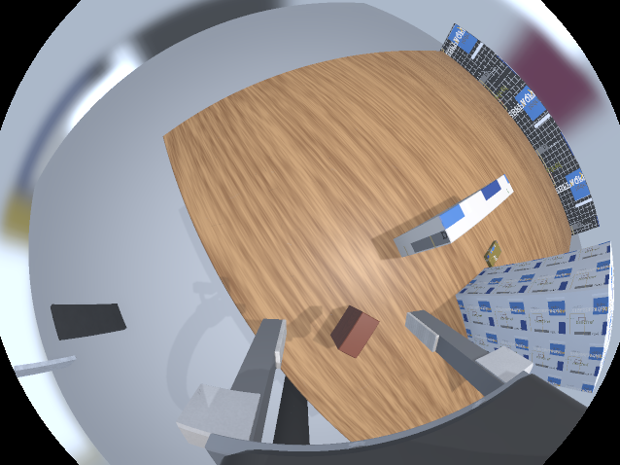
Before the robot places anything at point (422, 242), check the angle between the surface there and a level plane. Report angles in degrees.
90°
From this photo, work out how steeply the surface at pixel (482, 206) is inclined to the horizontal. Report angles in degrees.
0°
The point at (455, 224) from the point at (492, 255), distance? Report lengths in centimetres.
22.8 cm
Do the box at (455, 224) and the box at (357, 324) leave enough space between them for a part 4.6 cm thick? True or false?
true
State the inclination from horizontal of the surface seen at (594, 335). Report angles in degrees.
90°
